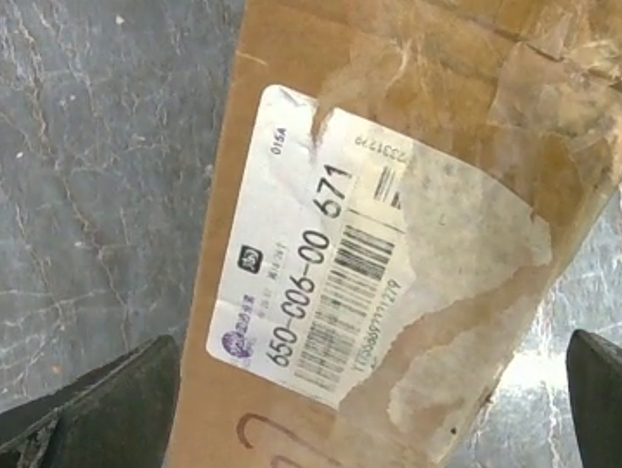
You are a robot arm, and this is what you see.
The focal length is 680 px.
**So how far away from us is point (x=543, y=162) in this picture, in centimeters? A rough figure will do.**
The depth is 11 cm.

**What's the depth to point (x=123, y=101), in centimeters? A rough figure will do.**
Its depth is about 27 cm.

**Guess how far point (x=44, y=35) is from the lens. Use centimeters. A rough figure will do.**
27 cm, roughly.

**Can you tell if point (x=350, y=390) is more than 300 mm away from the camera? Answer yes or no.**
no

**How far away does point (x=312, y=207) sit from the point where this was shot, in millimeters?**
I'd say 136 mm.

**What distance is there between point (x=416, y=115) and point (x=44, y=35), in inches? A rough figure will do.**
Roughly 8 in.

